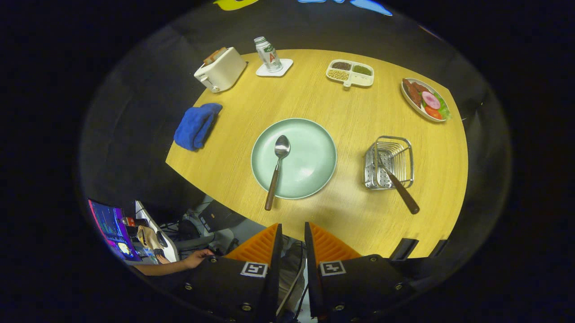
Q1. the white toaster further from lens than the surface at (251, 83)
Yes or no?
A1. no

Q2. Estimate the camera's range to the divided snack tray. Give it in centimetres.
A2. 36.9 cm

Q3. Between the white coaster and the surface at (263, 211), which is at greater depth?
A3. the white coaster

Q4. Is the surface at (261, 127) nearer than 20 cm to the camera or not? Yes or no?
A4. no

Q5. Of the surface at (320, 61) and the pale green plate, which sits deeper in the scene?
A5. the surface at (320, 61)

